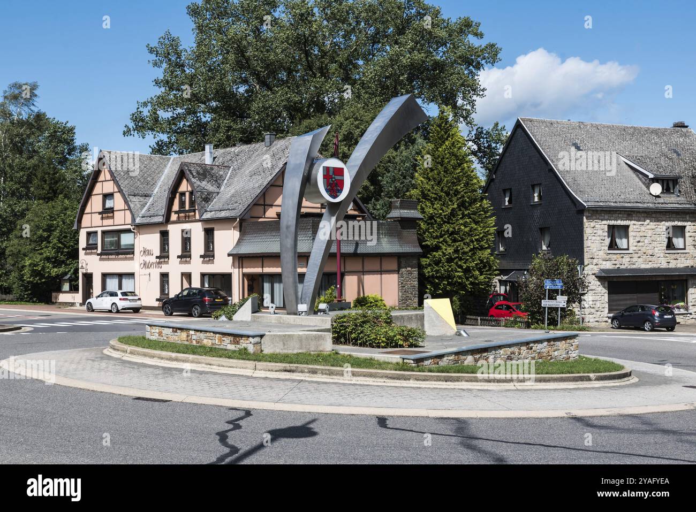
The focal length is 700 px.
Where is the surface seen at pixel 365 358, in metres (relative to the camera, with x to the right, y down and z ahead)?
(0.38, 2.26, 15.35)

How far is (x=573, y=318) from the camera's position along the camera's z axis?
37688 mm

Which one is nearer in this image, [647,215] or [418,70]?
[647,215]

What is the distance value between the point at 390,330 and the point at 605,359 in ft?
19.7

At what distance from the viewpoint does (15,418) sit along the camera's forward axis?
1030 cm

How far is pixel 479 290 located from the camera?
1704 inches

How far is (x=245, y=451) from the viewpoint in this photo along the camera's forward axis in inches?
330

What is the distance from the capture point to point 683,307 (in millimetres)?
41875

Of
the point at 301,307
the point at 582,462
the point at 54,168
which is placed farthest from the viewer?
the point at 54,168

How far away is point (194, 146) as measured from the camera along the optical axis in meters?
60.0

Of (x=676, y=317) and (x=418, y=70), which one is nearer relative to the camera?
(x=676, y=317)

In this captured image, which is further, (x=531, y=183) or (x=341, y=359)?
(x=531, y=183)

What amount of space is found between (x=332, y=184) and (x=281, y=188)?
2118 cm

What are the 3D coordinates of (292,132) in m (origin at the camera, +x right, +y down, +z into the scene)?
(-4.32, -9.55, 54.00)

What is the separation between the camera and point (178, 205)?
149 feet

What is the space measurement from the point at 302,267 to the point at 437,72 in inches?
1114

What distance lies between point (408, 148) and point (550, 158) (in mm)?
11216

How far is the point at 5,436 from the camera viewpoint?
902cm

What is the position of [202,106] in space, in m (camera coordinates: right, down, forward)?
(-12.58, -12.97, 60.50)

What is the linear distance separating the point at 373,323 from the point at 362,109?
124 ft

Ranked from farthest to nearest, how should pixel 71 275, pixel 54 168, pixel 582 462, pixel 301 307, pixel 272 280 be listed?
1. pixel 54 168
2. pixel 71 275
3. pixel 272 280
4. pixel 301 307
5. pixel 582 462

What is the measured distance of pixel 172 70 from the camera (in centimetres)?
6319

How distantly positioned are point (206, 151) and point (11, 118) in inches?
1575
